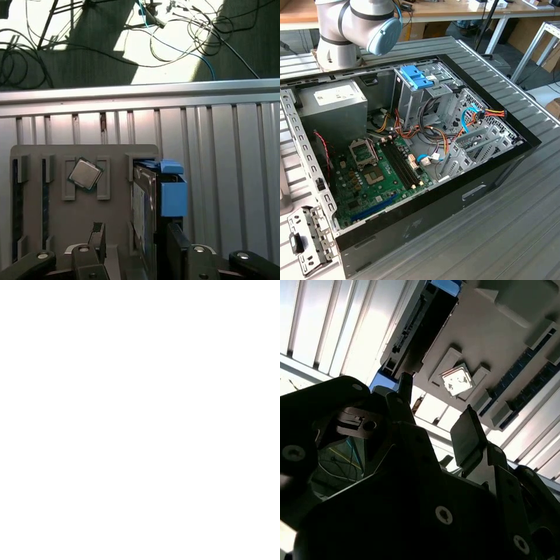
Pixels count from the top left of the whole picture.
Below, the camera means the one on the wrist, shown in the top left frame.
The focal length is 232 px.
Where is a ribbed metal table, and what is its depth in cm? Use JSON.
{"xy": [262, 175], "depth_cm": 34.9}
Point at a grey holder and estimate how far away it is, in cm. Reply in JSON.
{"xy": [61, 228], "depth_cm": 31.8}
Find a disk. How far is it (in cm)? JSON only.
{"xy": [144, 204], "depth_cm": 21.1}
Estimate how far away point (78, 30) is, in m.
1.177
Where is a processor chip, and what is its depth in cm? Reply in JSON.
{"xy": [86, 174], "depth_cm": 31.2}
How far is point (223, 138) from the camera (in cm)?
34.7
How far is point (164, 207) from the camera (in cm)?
17.7
